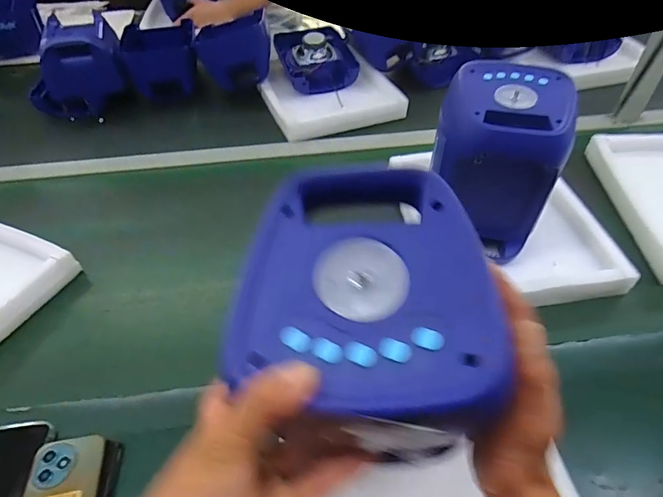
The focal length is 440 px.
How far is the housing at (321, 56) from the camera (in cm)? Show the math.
Edges: (279, 60), (357, 60)
Real size ≈ 19.8 cm
Size in pixels = 357 − 279 = 78 px
Depth = focal length × real size ÷ size in pixels = 440 × 19.8 ÷ 78 = 111.7 cm
